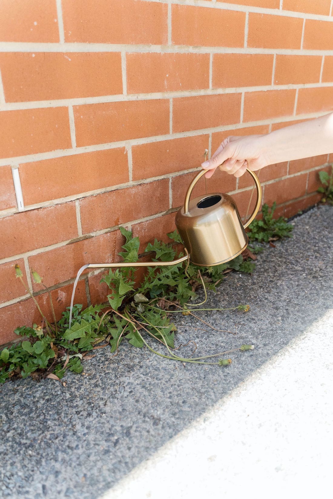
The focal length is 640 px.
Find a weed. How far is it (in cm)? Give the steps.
Pixel: (269, 226)
Edges: (247, 232), (290, 223)
Apparent span = sqrt((290 - 247)^2 + (232 - 223)^2) = 44 px
Physical span ≈ 10.9 cm
Distance from the camera = focal length * physical span / apparent span = 640 * 10.9 / 44 = 158.5 cm
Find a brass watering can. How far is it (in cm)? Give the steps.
Pixel: (201, 232)
Edges: (72, 293), (259, 203)
Apparent span = sqrt((259 - 72)^2 + (293 - 203)^2) = 208 px
Physical span ≈ 37.6 cm
Distance from the camera = focal length * physical span / apparent span = 640 * 37.6 / 208 = 115.7 cm
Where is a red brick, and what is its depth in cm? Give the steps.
Pixel: (72, 174)
Edges: (21, 184), (127, 164)
Apparent span = sqrt((127 - 21)^2 + (184 - 164)^2) = 108 px
Physical span ≈ 19.2 cm
Distance from the camera = focal length * physical span / apparent span = 640 * 19.2 / 108 = 113.8 cm
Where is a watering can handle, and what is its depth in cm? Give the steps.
Pixel: (257, 194)
Edges: (187, 190), (260, 197)
Apparent span = sqrt((260 - 187)^2 + (197 - 190)^2) = 73 px
Physical span ≈ 13.6 cm
Distance from the camera = focal length * physical span / apparent span = 640 * 13.6 / 73 = 119.2 cm
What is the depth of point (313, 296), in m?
1.325
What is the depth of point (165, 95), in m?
1.245
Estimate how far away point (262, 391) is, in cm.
107.5
